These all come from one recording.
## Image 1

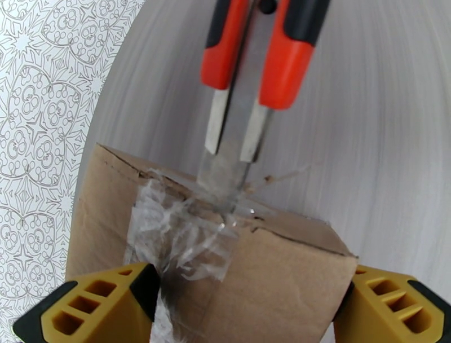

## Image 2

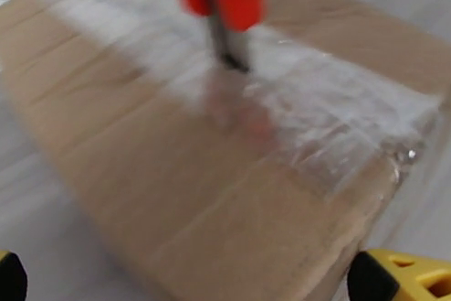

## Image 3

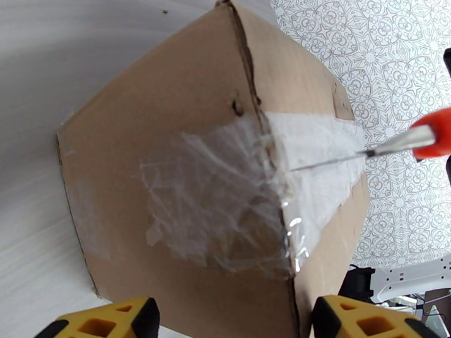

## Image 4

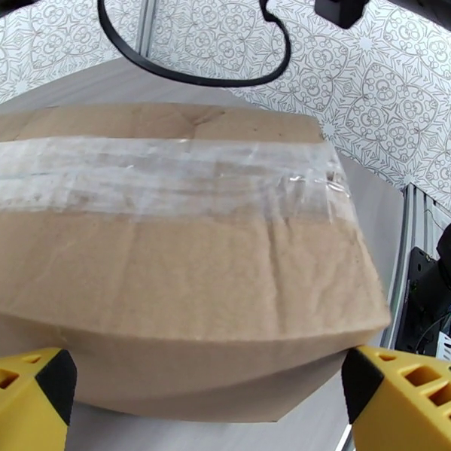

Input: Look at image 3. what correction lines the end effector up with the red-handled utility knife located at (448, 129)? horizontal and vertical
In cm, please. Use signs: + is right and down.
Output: [5.2, -7.5]
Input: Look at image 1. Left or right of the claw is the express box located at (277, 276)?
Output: right
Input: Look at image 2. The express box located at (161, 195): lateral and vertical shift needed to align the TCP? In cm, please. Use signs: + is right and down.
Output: [-0.7, -1.2]
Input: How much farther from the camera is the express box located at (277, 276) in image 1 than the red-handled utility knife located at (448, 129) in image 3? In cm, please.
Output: 2.3
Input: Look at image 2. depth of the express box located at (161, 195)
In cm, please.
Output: 10.4
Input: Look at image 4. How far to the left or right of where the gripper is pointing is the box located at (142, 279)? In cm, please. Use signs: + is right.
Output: -2.1
